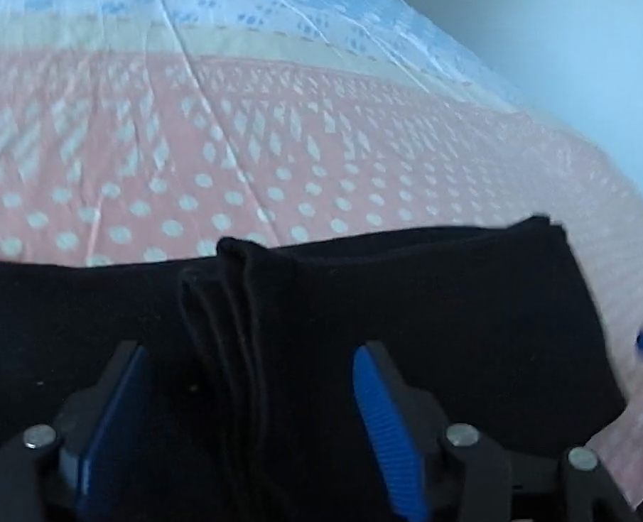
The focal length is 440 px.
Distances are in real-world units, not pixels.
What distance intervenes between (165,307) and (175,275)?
1.6 cm

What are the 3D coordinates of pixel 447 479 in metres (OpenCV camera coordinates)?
(0.025, 0.040, 0.072)

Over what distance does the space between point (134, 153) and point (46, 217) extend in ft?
0.219

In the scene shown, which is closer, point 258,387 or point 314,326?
point 258,387

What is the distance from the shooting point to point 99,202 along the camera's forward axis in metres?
0.184

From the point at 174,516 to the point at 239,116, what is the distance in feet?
0.787

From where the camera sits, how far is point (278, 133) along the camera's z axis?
0.277 m

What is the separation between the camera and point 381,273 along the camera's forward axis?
0.189m

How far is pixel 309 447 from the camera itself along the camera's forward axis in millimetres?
129

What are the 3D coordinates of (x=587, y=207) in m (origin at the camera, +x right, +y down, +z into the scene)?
(0.313, -0.056, 0.435)

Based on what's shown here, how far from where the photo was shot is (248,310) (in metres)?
0.135

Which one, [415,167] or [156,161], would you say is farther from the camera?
[415,167]

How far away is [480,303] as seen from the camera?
0.675 ft

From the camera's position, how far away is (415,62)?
0.543 metres

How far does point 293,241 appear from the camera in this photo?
0.709 ft

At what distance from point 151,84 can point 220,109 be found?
0.052m

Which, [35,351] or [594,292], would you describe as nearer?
[35,351]

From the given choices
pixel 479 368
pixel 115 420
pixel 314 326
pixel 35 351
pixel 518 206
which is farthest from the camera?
pixel 518 206

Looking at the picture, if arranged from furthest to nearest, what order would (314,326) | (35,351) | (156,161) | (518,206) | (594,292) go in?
(518,206)
(594,292)
(156,161)
(314,326)
(35,351)

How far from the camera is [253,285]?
0.135 m

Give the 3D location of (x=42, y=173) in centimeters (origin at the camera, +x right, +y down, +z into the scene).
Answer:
(-13.6, -4.3, 17.8)

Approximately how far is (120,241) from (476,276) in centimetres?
17.3

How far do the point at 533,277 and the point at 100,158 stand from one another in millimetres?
252
